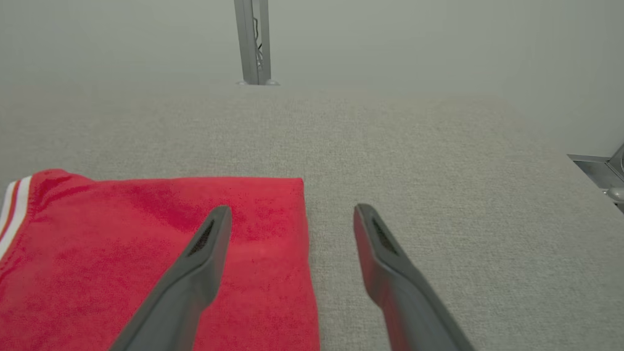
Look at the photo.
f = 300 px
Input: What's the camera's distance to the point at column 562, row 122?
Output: 0.784 m
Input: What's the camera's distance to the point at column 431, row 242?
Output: 0.234 m
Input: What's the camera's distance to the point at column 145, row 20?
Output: 0.634 m
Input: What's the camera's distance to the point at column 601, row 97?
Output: 0.739 m
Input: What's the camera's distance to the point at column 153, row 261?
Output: 0.172 m
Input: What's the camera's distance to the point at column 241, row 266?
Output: 0.169 m
